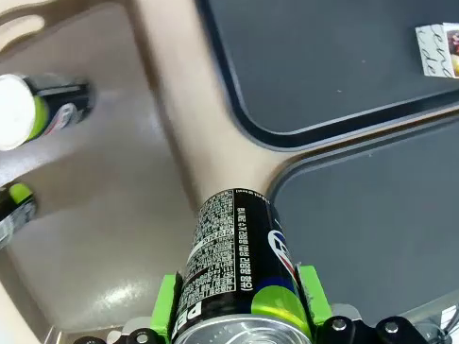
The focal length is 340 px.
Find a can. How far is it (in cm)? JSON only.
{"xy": [241, 343], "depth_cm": 10.2}
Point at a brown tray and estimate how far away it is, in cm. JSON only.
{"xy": [81, 270], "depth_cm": 37.6}
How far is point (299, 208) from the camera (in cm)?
35.0
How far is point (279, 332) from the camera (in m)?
0.100
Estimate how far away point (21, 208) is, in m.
0.310
